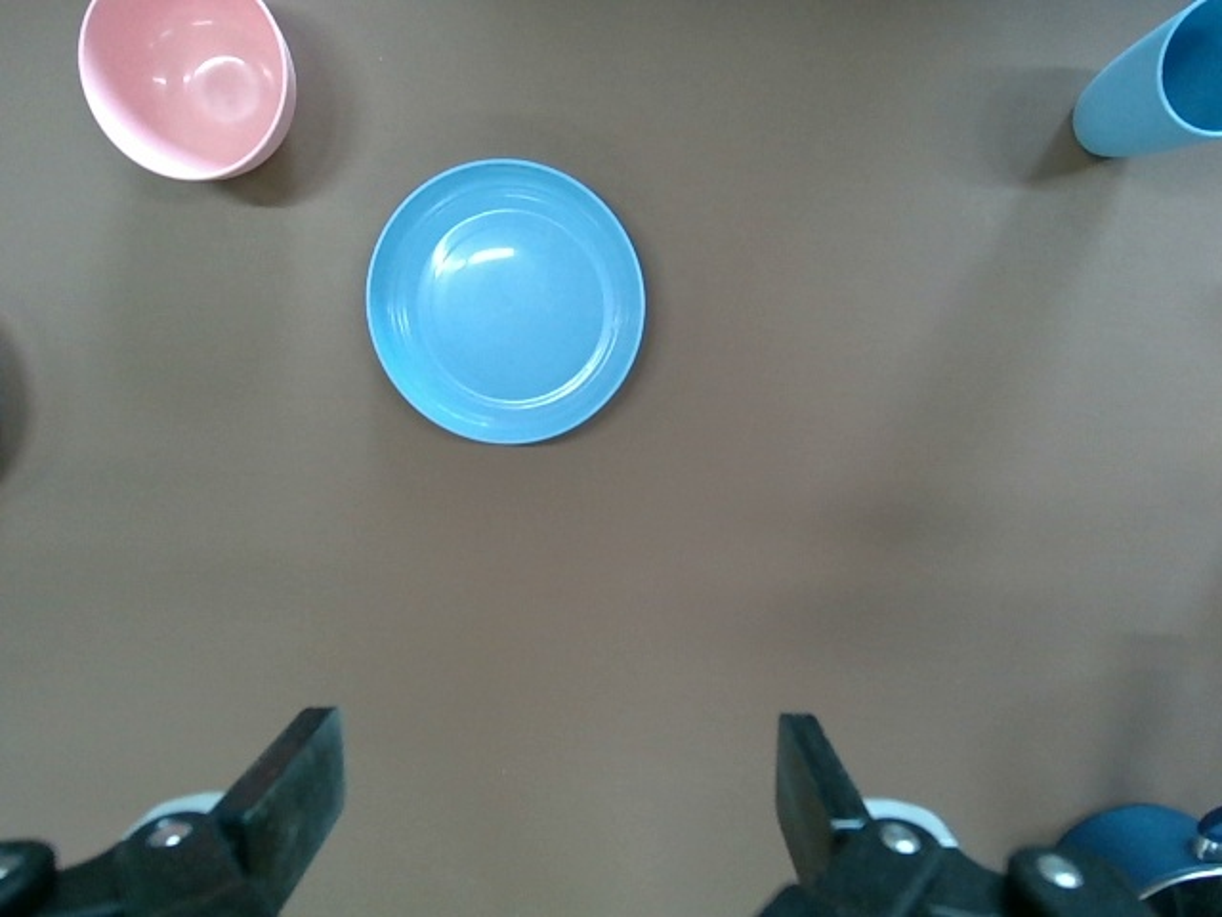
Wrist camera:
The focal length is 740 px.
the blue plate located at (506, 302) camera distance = 542 millimetres
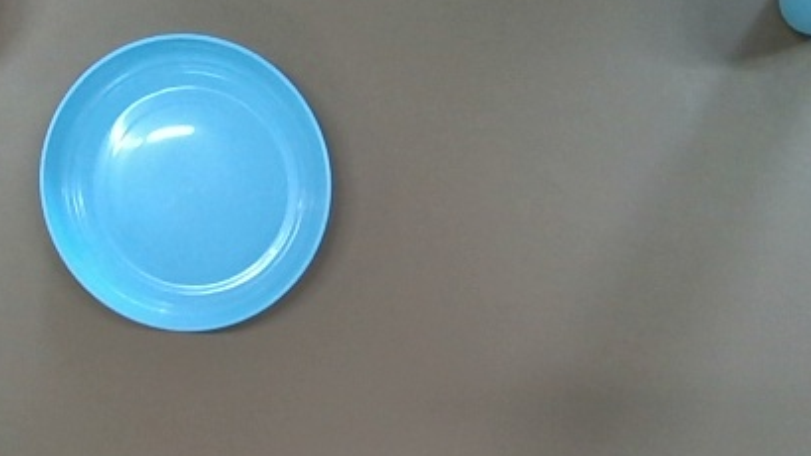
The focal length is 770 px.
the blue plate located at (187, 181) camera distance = 539 millimetres
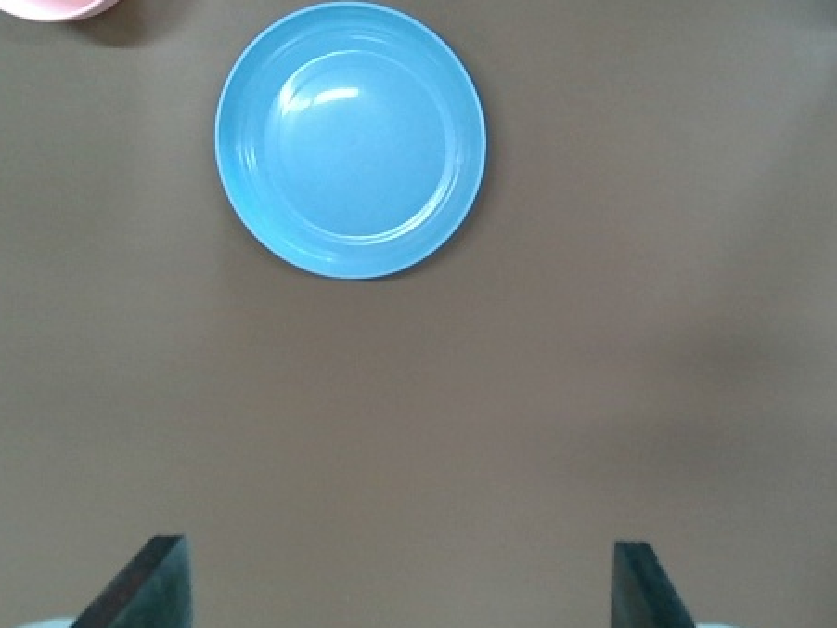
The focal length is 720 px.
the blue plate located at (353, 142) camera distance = 542 millimetres
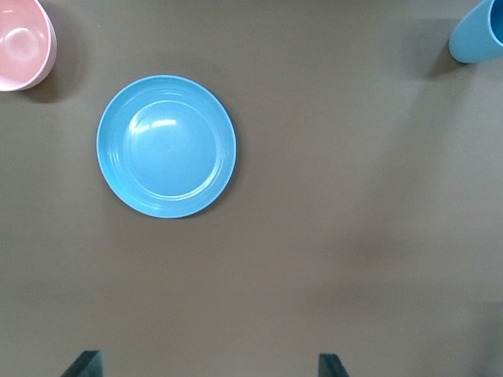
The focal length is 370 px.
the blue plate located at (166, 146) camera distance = 536 millimetres
